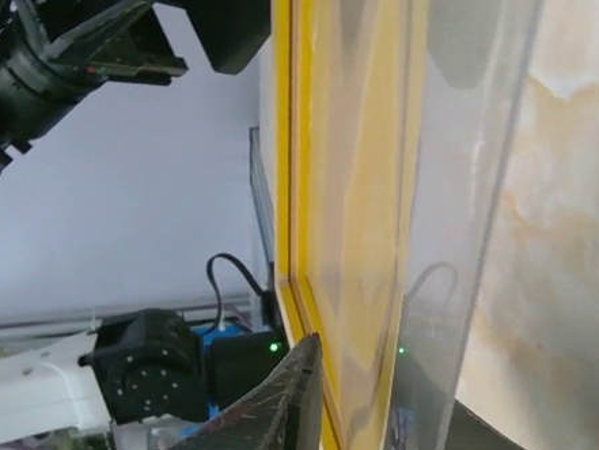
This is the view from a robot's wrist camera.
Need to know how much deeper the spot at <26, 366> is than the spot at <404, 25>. 26.4 centimetres.
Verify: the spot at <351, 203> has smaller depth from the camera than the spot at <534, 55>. No.
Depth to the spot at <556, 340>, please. 11.5 centimetres.
